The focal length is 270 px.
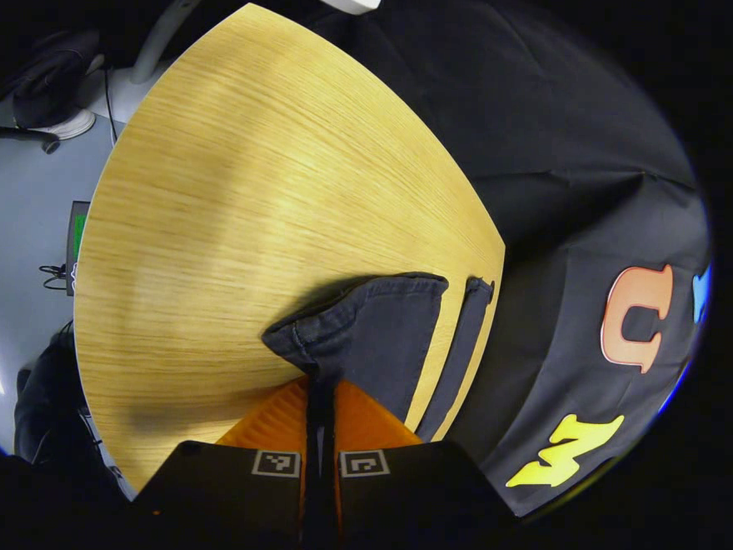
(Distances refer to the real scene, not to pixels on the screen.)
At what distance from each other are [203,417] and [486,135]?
79.2 centimetres

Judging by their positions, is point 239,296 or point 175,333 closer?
point 175,333

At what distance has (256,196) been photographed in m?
0.10

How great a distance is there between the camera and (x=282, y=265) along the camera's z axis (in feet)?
0.38

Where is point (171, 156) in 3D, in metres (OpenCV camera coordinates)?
(-0.065, -0.048, 0.065)

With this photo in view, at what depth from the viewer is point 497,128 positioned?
535 millimetres

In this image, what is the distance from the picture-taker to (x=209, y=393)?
89mm

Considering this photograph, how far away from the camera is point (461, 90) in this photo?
1.599 ft

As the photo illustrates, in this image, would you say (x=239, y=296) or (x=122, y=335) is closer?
(x=122, y=335)

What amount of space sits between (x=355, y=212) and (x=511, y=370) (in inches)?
26.21

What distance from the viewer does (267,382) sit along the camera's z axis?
11.5 centimetres

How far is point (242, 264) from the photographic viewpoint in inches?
3.84

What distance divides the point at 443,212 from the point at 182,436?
28.6cm

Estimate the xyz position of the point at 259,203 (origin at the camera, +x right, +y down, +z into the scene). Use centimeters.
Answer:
(-4.3, -3.4, 9.9)

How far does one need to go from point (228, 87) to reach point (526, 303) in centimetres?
72.5

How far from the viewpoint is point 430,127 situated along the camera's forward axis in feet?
2.02

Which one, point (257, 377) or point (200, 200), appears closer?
point (200, 200)

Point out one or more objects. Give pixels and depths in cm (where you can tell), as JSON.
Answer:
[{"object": "table", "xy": [258, 185], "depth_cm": 9.7}, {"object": "pale grey floor", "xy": [0, 243]}]
